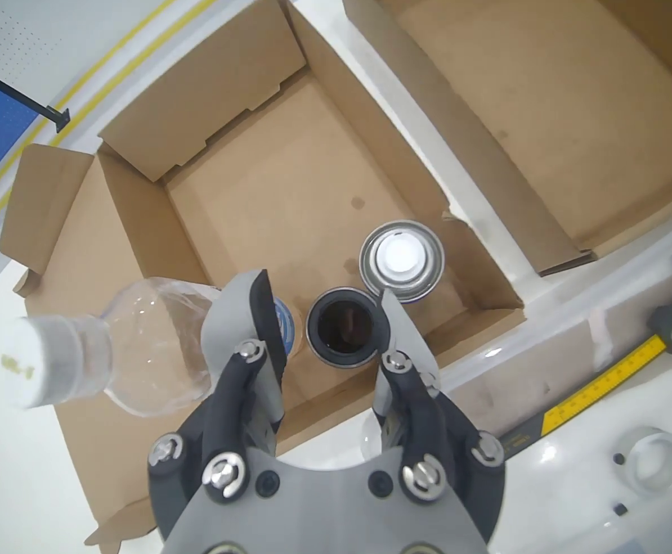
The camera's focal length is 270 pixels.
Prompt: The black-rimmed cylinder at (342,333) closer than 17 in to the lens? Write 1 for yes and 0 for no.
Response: 1

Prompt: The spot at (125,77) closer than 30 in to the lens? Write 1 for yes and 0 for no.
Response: 0

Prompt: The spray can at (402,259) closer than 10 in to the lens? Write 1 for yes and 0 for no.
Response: 1

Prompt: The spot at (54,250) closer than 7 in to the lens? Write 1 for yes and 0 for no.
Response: 0

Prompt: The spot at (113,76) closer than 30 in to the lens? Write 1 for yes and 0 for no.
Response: 0

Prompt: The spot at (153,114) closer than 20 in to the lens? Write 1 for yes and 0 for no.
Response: 1

